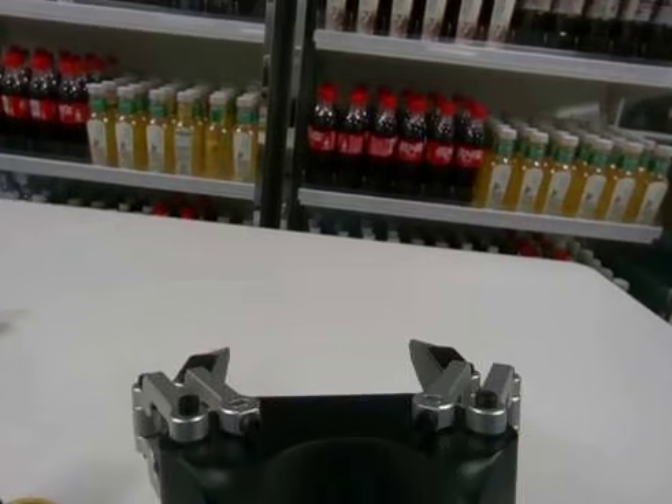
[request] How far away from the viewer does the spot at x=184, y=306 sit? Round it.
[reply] approx. 42 centimetres
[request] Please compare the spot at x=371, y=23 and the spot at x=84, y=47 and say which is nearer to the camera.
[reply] the spot at x=371, y=23
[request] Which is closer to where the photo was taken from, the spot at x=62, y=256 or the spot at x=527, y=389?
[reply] the spot at x=527, y=389
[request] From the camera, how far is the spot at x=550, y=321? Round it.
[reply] approx. 50 centimetres
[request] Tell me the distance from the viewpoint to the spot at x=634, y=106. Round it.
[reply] approx. 131 centimetres
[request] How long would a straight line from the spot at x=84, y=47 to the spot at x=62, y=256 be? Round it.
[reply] approx. 111 centimetres
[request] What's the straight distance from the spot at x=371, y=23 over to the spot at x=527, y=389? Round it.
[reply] approx. 89 centimetres
